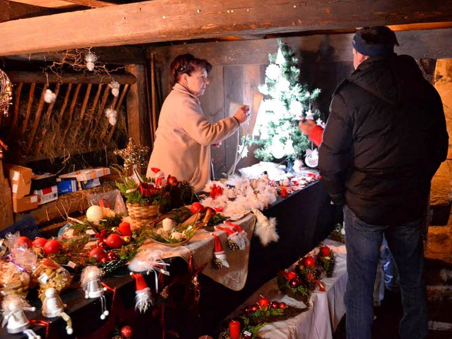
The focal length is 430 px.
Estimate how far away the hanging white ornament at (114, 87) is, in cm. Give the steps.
Edge pixels: (112, 81), (118, 95)
Real size ≈ 16.3 cm
Size in pixels = √((118 − 112)² + (95 − 81)²) = 15 px
Depth = focal length × real size / size in pixels = 430 × 16.3 / 15 = 467.3 cm
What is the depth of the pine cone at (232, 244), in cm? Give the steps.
Edge pixels: (226, 241), (239, 249)
Real size ≈ 7.7 cm
Size in pixels = √((239 − 226)² + (249 − 241)²) = 15 px
Depth = focal length × real size / size in pixels = 430 × 7.7 / 15 = 220.7 cm
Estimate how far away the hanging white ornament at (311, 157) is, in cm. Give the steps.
Edge pixels: (311, 149), (311, 167)
Real size ≈ 16.8 cm
Size in pixels = 167 − 149 = 18 px
Depth = focal length × real size / size in pixels = 430 × 16.8 / 18 = 401.3 cm
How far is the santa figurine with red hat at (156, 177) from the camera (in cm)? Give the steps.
Edge pixels: (149, 168), (164, 185)
Real size ≈ 13.1 cm
Size in pixels = √((164 − 149)² + (185 − 168)²) = 23 px
Depth = focal length × real size / size in pixels = 430 × 13.1 / 23 = 244.9 cm
